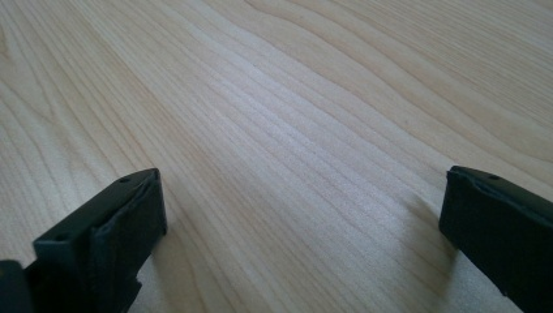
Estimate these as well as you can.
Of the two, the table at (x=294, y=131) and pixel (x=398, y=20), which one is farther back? Pixel (x=398, y=20)
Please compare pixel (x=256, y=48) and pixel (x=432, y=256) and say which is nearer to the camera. Pixel (x=432, y=256)
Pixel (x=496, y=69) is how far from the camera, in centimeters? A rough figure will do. 13 centimeters
